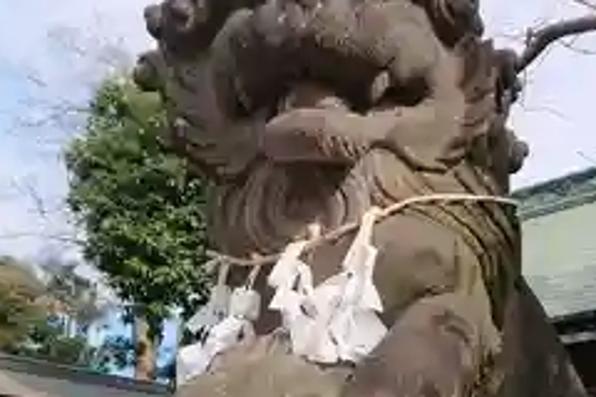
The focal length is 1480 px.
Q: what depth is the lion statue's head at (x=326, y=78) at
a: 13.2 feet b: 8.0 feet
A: b: 8.0 feet
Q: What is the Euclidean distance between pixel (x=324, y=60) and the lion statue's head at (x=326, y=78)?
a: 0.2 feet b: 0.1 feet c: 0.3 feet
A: a: 0.2 feet
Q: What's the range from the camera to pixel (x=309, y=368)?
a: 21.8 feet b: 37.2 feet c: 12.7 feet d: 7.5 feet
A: d: 7.5 feet
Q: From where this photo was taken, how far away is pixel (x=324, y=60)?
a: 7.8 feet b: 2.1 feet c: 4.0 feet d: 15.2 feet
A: a: 7.8 feet
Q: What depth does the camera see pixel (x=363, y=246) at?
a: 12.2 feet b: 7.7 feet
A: b: 7.7 feet
